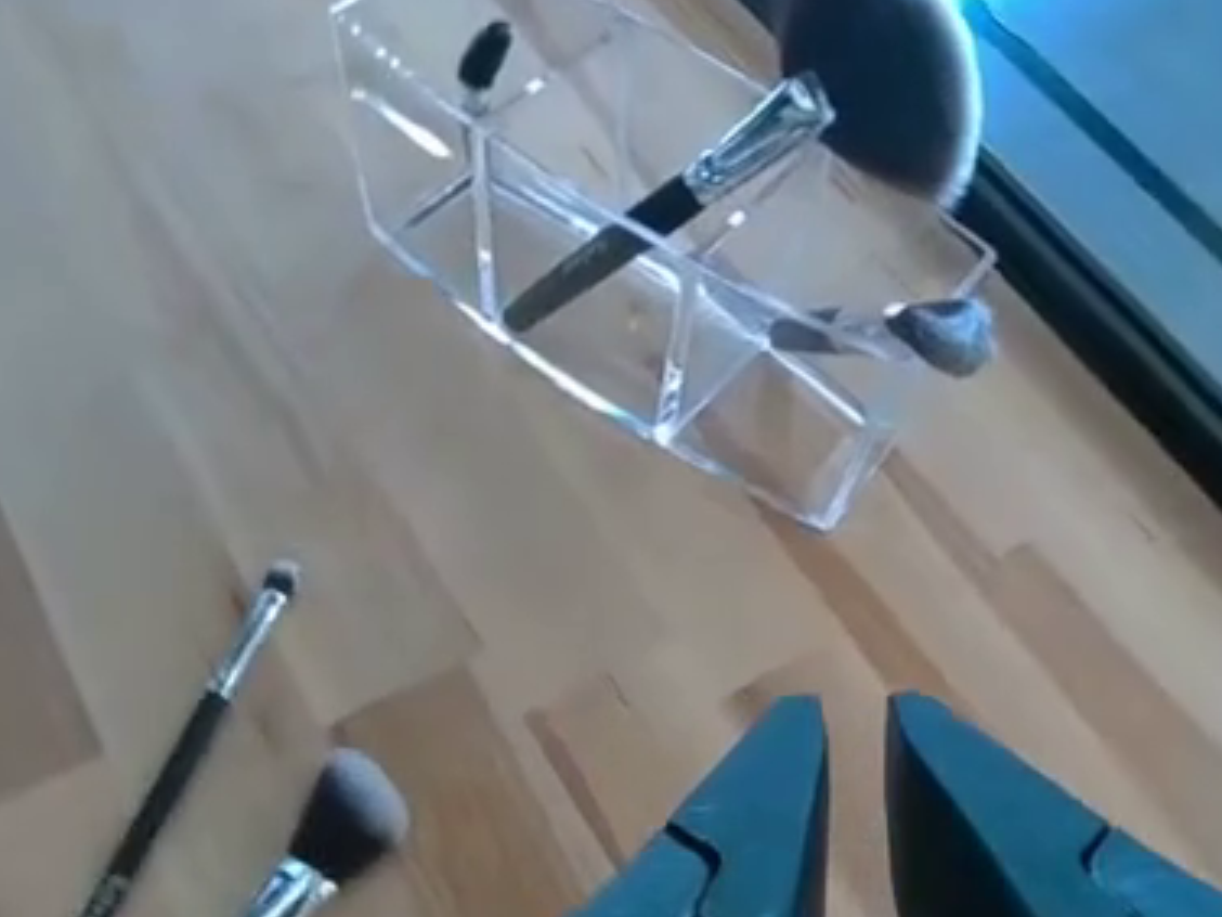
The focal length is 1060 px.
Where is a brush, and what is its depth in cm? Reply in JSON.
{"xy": [349, 824], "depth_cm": 24.0}
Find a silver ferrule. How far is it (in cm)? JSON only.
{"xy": [791, 115], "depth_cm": 27.4}
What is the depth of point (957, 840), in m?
0.077
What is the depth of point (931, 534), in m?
0.323
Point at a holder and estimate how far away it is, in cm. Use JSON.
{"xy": [531, 157], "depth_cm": 35.8}
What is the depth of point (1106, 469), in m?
0.350
